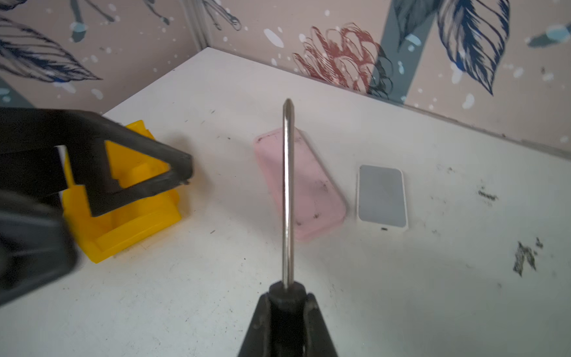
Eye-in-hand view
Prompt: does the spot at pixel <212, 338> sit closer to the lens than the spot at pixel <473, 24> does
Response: Yes

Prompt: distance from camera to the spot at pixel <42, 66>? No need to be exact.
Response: 47 centimeters

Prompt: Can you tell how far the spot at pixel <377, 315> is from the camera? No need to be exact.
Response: 26 centimeters

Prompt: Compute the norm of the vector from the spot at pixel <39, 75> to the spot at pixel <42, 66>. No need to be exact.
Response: 2 centimeters

